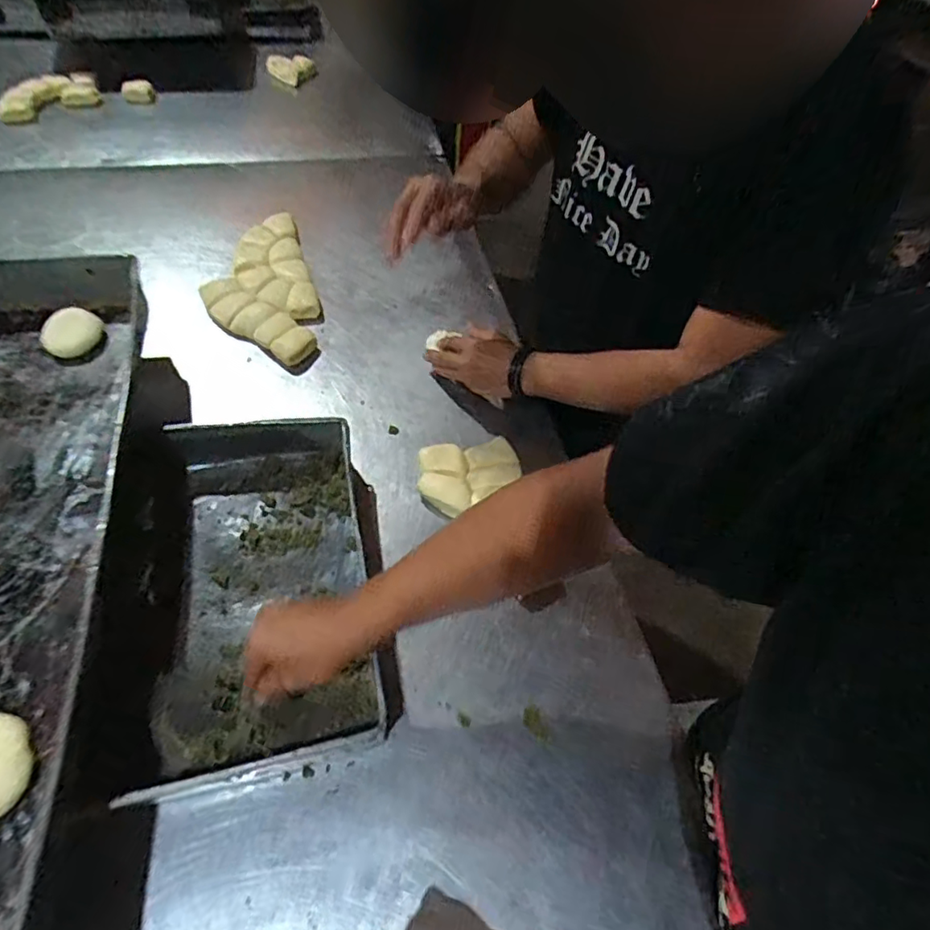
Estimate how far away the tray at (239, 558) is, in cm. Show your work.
Edge pixels: (254, 422), (254, 783)
Actual size ≈ 37.1 cm
Apparent size = 783 − 422 = 361 px
Focal length ≈ 590 px
Distance = focal length × actual size / apparent size = 590 × 37.1 / 361 = 60.6 cm
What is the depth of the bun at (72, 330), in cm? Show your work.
Edge pixels: (40, 332), (104, 332)
Actual size ≈ 7.7 cm
Apparent size = 104 − 40 = 64 px
Distance = focal length × actual size / apparent size = 590 × 7.7 / 64 = 71.0 cm
